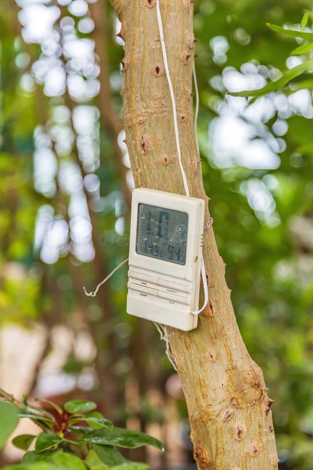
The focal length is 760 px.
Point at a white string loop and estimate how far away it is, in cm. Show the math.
Location: (104, 280)
Opposite edges: (86, 295), (128, 258)
Size in the image = sqrt((128 - 86)^2 + (295 - 258)^2) = 56 px
True size ≈ 4.6 cm
Distance = focal length * true size / size in the image = 760 * 4.6 / 56 = 62.4 cm
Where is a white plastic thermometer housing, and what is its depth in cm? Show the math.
Location: (165, 258)
Opposite edges: (164, 192), (167, 325)
Size in the image = sqrt((167 - 164)^2 + (325 - 192)^2) = 133 px
True size ≈ 10.0 cm
Distance = focal length * true size / size in the image = 760 * 10.0 / 133 = 57.1 cm
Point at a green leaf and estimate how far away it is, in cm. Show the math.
Location: (121, 438)
Opposite edges: (82, 435), (161, 444)
Size in the image = sqrt((161 - 82)^2 + (444 - 435)^2) = 80 px
True size ≈ 6.5 cm
Distance = focal length * true size / size in the image = 760 * 6.5 / 80 = 61.8 cm
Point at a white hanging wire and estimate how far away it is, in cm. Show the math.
Location: (166, 339)
Opposite edges: (155, 321), (176, 371)
Size in the image = sqrt((176 - 155)^2 + (371 - 321)^2) = 54 px
True size ≈ 4.4 cm
Distance = focal length * true size / size in the image = 760 * 4.4 / 54 = 61.9 cm
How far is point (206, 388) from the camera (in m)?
0.561
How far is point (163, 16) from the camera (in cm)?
58.4
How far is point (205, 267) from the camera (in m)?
0.572
